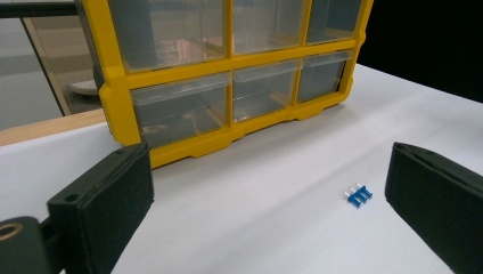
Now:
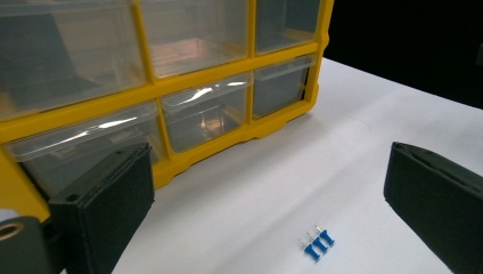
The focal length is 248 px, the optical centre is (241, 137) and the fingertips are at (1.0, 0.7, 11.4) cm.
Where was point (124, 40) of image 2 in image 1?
[205, 25]
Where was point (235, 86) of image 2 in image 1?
[287, 68]
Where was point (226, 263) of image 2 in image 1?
[282, 203]
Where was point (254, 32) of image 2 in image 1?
[307, 24]
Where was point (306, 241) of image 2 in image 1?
[348, 193]
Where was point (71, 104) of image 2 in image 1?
[172, 66]
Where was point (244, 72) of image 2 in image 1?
[296, 58]
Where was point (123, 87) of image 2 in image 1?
[208, 58]
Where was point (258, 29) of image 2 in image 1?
[310, 22]
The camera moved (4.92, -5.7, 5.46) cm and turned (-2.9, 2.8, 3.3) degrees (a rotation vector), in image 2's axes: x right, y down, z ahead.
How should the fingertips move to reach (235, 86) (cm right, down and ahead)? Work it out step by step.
Same point in image 1: (287, 68)
Lens distortion: small
With the camera's turn undone = (287, 68) rotated by (2.9, -2.8, -3.3) degrees = (271, 53)
Parallax in x = 271 − 235 = 36 px
Pixels from centre = 271 − 241 = 30 px
Depth = (focal length × move right − pixels from centre × move ahead) ÷ parallax = (248 × 4.92 − 30 × 5.46) ÷ 36 = (1220.16 − 163.8) ÷ 36 = 1056.36 ÷ 36 = 29.3 cm
Right of the camera = (x − centre x) × depth ÷ focal length = (235 − 241) × 29.3 ÷ 248 = -0.7 cm
Down from the camera = (y − centre y) × depth ÷ focal length = (86 − 137) × 29.3 ÷ 248 = -6.0 cm
Offset = (right, down, depth) − fingertips = (-0.7, -6.0, 29.3) − (1.0, 0.7, 11.4) = (-1.7, -6.7, 17.9) cm
Between the fingers? no
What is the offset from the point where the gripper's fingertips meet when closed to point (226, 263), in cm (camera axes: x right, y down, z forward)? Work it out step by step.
Same point in image 1: (282, 203)
Lens distortion: small
With the camera's turn undone = (282, 203) rotated by (2.9, -2.8, -3.3) degrees = (273, 187)
Parallax in y = 187 − 263 = -76 px
Pixels from centre = 187 − 137 = 50 px
Depth = (focal length × move down − pixels from centre × move ahead) ÷ parallax = (248 × (-5.7) − 50 × 5.46) ÷ (-76) = (-1413.6 − 273) ÷ (-76) = -1686.6 ÷ (-76) = 22.2 cm
Right of the camera = (x − centre x) × depth ÷ focal length = (226 − 241) × 22.2 ÷ 248 = -1.3 cm
Down from the camera = (y − centre y) × depth ÷ focal length = (263 − 137) × 22.2 ÷ 248 = 11.3 cm
Offset = (right, down, depth) − fingertips = (-1.3, 11.3, 22.2) − (1.0, 0.7, 11.4) = (-2.3, 10.6, 10.8) cm
Between the fingers? no
